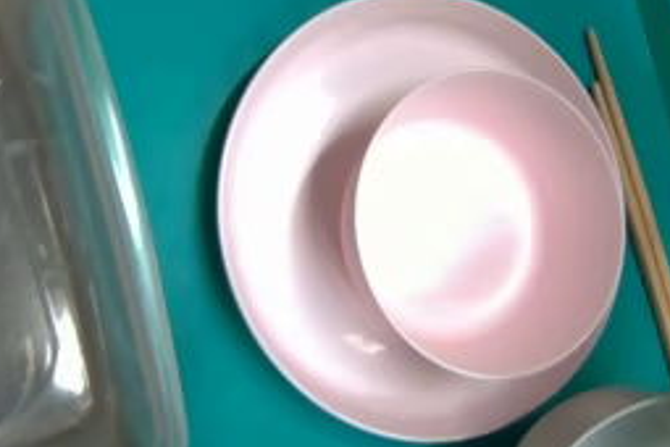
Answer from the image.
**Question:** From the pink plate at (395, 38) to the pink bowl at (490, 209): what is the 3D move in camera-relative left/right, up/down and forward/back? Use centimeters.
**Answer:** 4 to the right, then 7 down, then 1 forward

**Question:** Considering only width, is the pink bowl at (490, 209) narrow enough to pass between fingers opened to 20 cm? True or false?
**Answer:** True.

